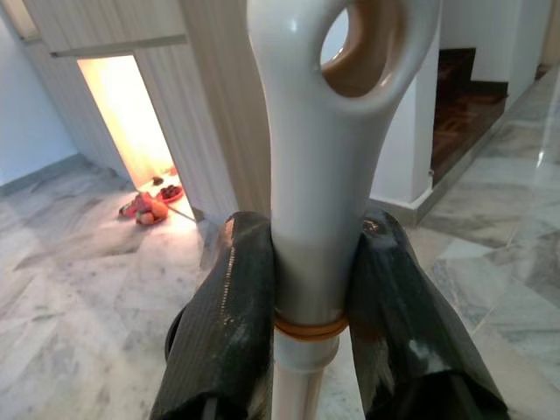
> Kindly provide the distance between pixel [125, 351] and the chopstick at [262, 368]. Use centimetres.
I'd need a view that shows the chopstick, and this one doesn't.
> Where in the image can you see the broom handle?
[328, 166]
